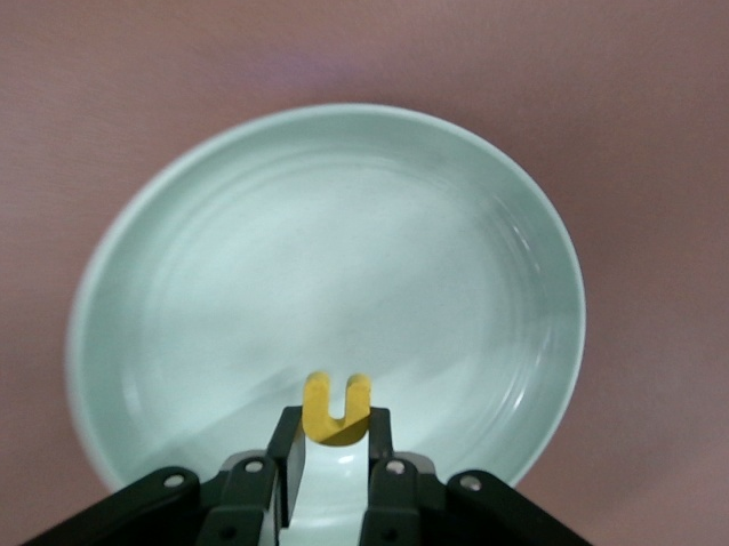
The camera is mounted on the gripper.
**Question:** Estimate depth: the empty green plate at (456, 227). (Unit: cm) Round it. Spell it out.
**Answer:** Eighteen centimetres.

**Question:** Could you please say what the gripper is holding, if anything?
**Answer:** A small yellow U-shaped piece

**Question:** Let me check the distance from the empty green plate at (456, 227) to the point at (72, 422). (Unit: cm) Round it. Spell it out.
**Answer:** Eighteen centimetres.

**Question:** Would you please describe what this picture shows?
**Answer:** A black robotic gripper holds a small yellow U-shaped piece above a pale green plate on a brownish-pink surface.

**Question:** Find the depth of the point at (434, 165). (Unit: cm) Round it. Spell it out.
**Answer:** Seventeen centimetres.

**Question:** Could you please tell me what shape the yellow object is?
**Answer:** The yellow object is shaped like the letter U.

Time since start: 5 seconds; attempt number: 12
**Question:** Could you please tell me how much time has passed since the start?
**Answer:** 5 seconds

